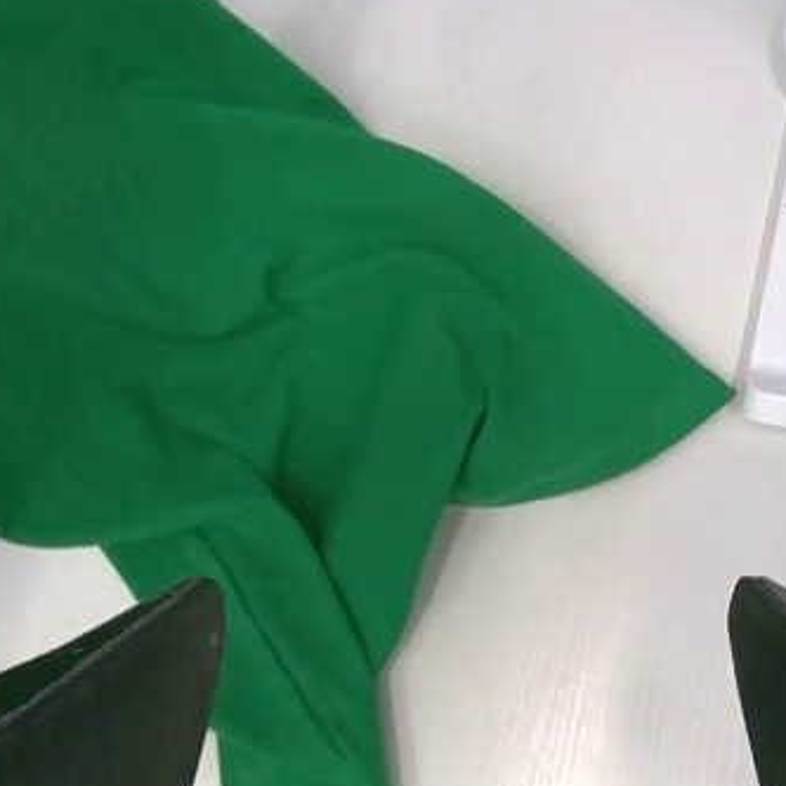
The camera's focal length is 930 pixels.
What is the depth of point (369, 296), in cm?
44.1
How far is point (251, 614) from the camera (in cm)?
41.6
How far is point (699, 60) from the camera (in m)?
0.453
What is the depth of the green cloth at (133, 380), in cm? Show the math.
Actual size ≈ 25.5 cm
Endpoints: (4, 537), (350, 118)
Size in pixels = √((350 - 4)² + (537 - 118)²) = 543 px
Distance = focal length · actual size / size in pixels = 930 · 25.5 / 543 = 43.7 cm
